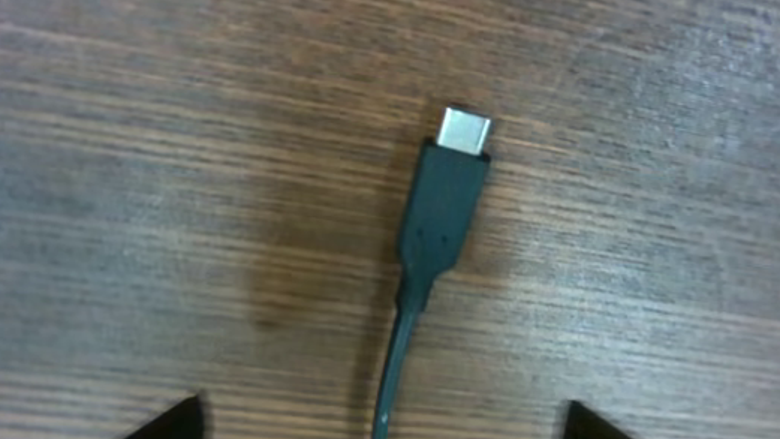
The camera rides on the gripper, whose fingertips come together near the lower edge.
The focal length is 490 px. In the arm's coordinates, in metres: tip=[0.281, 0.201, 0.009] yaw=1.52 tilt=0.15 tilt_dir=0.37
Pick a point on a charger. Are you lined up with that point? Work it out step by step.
Charger: at (436, 222)
Spot straight below the gripper: (378, 355)
Gap right in the picture ≈ 0.010 m
Gap up in the picture ≈ 0.037 m
Picture right, in the arm's axes = (cos(yaw), sin(yaw)) = (cos(1.52), sin(1.52)) = (0.051, 0.999)
Picture up, in the arm's axes = (-sin(yaw), cos(yaw)) = (-0.999, 0.051)
Move = gap right · picture right + gap up · picture up = 0.010 · (0.051, 0.999) + 0.037 · (-0.999, 0.051) = (-0.036, 0.012) m
Goal = tip + move = (0.281, 0.201) + (-0.036, 0.012) = (0.245, 0.213) m
Distance to move = √((-0.036)² + 0.012²) = 0.038 m
Lined up (within 0.02 m)? 0.038 ≥ 0.02, so no
